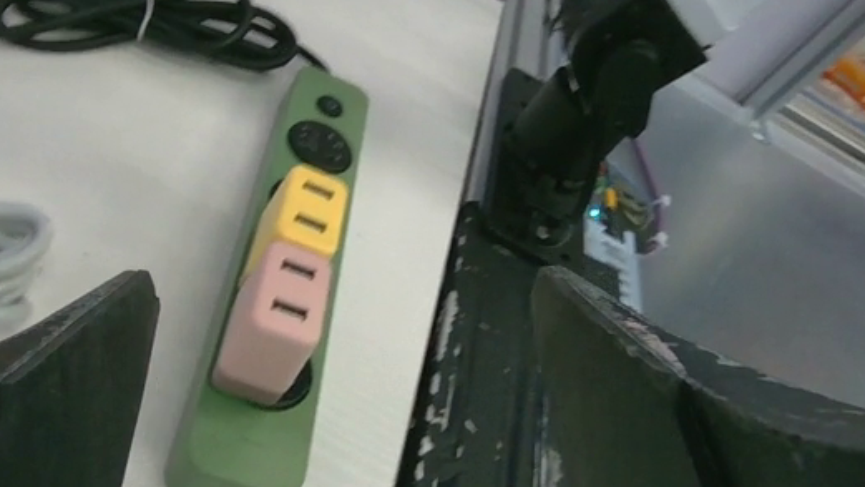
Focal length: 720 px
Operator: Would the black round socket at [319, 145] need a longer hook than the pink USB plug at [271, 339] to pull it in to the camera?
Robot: Yes
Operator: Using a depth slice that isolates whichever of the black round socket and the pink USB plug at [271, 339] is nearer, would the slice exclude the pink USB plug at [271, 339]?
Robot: No
